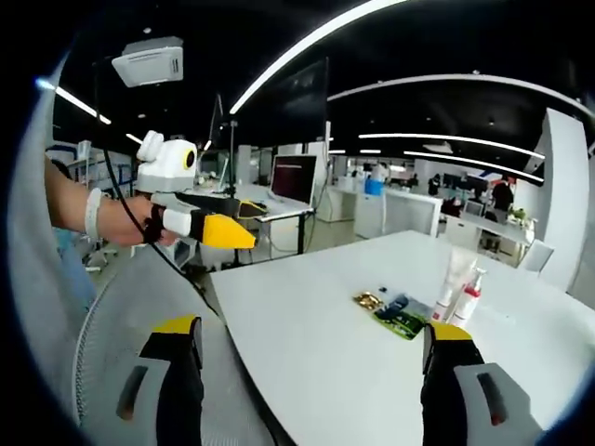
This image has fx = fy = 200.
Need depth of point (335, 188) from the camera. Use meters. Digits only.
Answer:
3.690
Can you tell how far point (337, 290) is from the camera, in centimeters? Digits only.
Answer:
49.9
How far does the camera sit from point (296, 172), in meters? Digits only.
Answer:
0.889
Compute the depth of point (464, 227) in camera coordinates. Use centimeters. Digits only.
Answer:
177.4
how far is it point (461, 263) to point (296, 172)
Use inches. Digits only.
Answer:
30.4
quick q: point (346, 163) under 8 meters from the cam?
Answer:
yes
